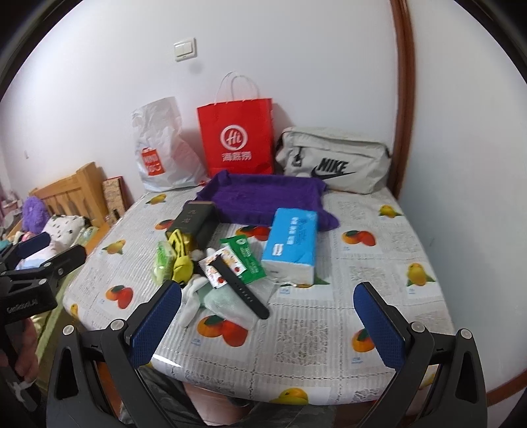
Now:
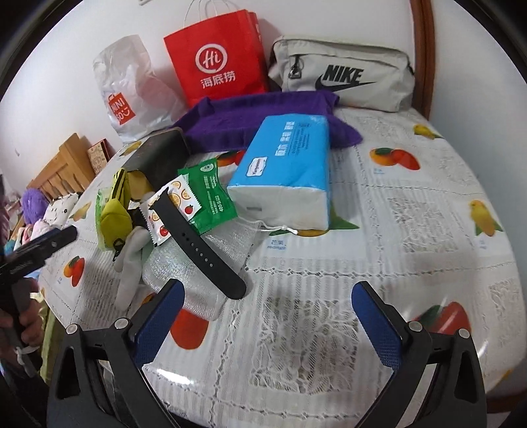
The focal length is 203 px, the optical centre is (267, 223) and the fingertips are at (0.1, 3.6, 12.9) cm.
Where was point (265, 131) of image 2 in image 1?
[279, 222]
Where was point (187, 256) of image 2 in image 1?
[237, 295]
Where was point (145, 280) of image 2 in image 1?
[209, 309]
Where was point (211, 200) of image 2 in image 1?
[249, 264]
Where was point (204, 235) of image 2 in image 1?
[247, 284]
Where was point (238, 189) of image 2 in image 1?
[267, 262]
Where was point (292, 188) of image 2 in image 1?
[297, 264]
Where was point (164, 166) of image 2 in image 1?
[204, 229]
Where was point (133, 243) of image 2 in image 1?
[194, 284]
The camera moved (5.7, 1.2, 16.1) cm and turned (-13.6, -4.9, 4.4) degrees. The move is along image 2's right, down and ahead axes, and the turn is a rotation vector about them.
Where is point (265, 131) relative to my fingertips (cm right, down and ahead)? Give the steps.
Match in image 1: (279, 222)
Lens distortion: too large to triangulate
Depth by eye ~ 22.7 cm
Right of the camera ~ -0.3 cm
Down from the camera ~ -11.1 cm
From the fingertips = (right, down, depth) - fingertips = (-0.3, -11.1, 22.7) - (0.1, 3.6, 12.9) = (-0.4, -14.7, 9.8) cm
Between the fingers? no
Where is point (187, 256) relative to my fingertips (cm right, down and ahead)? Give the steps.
Match in image 1: (237, 295)
Lens distortion: small
With the camera's turn undone = (237, 295) rotated by (13.6, 4.9, -4.4) degrees = (259, 245)
Disparity in x = 259 - 187 = 72 px
Pixels from centre = 259 - 267 = -8 px
Depth = (focal length * move right - pixels from centre * move ahead) / disparity = (203 * 5.7 - (-8) * 16.1) / 72 = (1157.1 - (-128.8)) / 72 = 1285.9 / 72 = 17.9 cm
Right of the camera ~ -7.6 cm
Down from the camera ~ 3.0 cm
From the fingertips = (right, down, depth) - fingertips = (-7.6, 3.0, 17.9) - (0.1, 3.6, 12.9) = (-7.7, -0.6, 5.0) cm
Between the fingers? no
